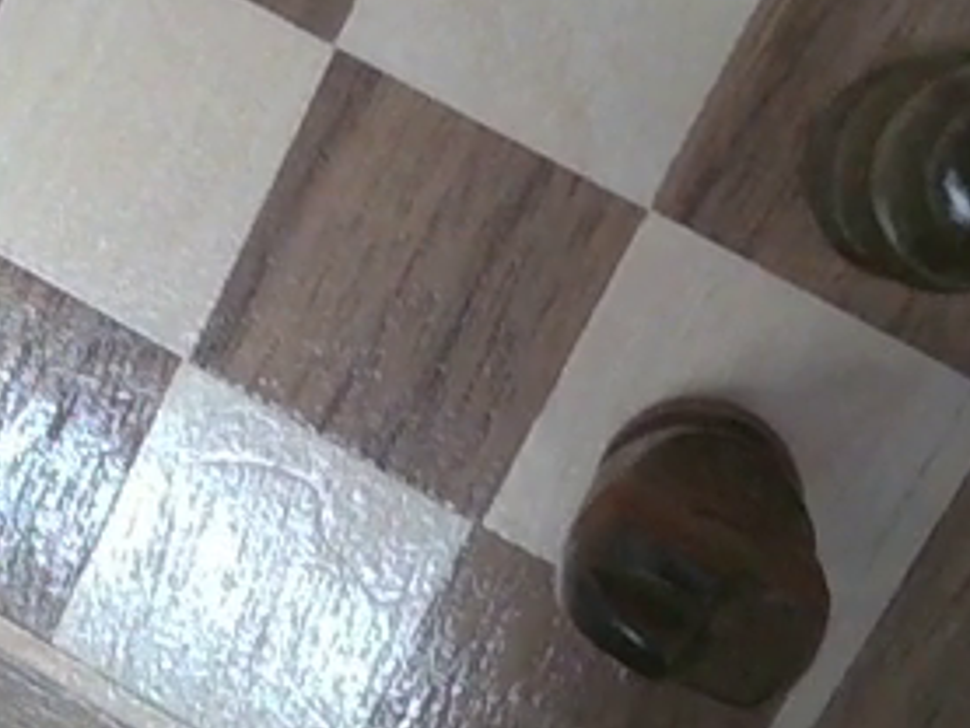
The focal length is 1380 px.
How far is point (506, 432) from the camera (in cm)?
11.8
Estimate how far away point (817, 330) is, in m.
0.112
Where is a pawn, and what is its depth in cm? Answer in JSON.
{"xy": [957, 169], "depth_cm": 6.9}
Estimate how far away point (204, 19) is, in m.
0.119
